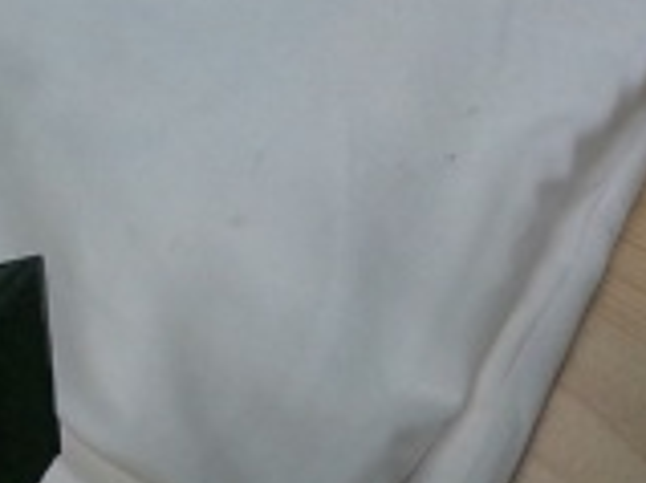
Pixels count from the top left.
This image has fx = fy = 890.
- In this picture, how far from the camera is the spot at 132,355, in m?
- 0.166 metres
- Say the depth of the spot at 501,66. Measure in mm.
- 197 millimetres
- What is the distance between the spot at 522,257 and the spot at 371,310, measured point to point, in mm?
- 32 millimetres
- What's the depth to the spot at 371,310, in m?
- 0.169 metres
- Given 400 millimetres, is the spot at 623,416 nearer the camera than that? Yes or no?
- Yes
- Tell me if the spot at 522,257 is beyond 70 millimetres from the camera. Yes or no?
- Yes
